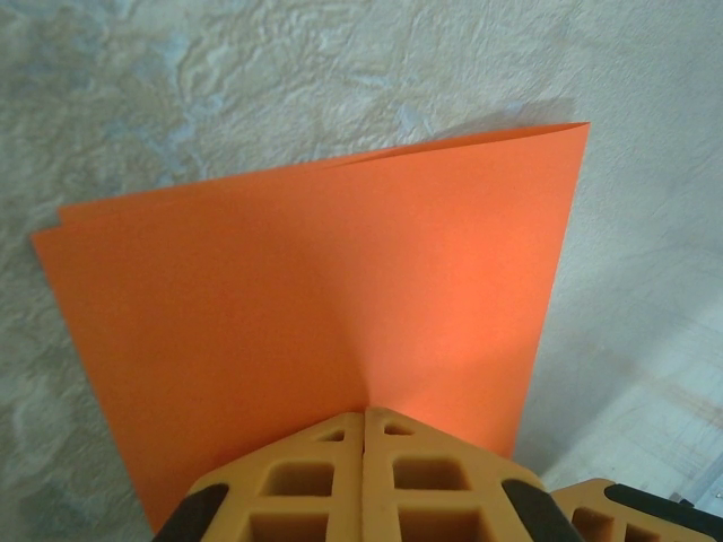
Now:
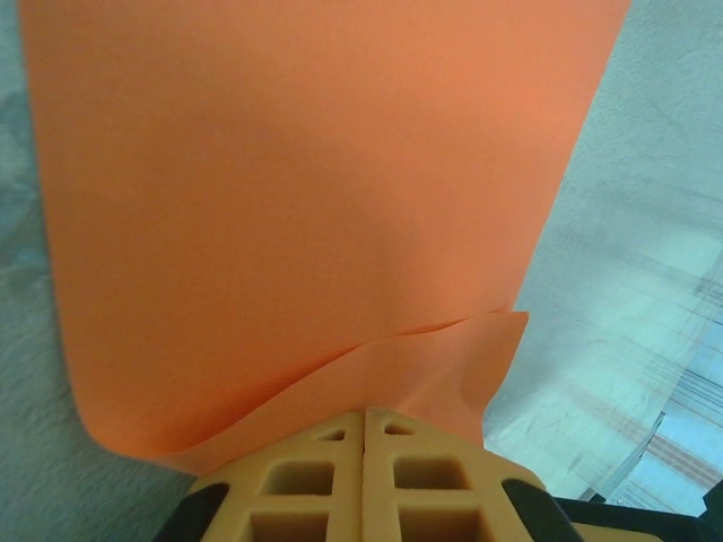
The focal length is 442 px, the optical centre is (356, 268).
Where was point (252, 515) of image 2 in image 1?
on the gripper
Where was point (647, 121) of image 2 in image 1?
[629, 268]
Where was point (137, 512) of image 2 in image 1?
out of view
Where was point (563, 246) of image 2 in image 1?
[560, 386]
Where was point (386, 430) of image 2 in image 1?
on the gripper
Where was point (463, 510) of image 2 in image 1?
on the gripper
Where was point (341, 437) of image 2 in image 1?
on the gripper
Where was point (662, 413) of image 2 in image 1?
out of view
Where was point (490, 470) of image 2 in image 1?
on the gripper
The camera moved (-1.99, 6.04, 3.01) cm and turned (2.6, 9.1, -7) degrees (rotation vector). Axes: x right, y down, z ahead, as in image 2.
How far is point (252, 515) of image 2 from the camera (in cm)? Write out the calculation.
Same point in image 1: it moves with the camera, so can't triangulate
Estimated depth ≈ 5.8 cm
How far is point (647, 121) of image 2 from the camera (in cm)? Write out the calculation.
Same point in image 1: (629, 268)
Lens distortion: small
Corrected for the turn = (629, 268) rotated by (-2.6, -9.1, 7) degrees = (538, 314)
Shift in y = 314 - 121 = 193 px
Pixels from centre = 314 - 268 = 46 px
Depth = (focal length × move down - pixels from centre × move ahead) / shift = (442 × 6.04 - 46 × 3.01) / 193 = (2669.68 - 138.46) / 193 = 2531.22 / 193 = 13.1 cm
